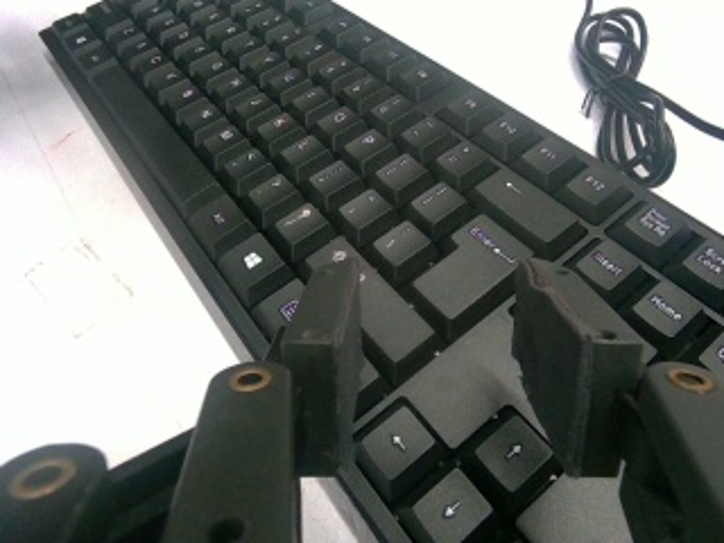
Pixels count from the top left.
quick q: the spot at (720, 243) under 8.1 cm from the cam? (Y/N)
N
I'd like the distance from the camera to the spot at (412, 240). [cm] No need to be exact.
I'd say 15 cm.
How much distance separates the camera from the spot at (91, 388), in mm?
Around 160 mm.
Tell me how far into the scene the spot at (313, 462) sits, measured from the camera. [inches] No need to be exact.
The camera is 3 in from the spot at (313, 462).
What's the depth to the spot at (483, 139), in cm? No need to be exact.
I'd estimate 17 cm.
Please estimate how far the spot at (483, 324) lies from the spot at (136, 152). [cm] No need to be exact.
Straight line: 15 cm.
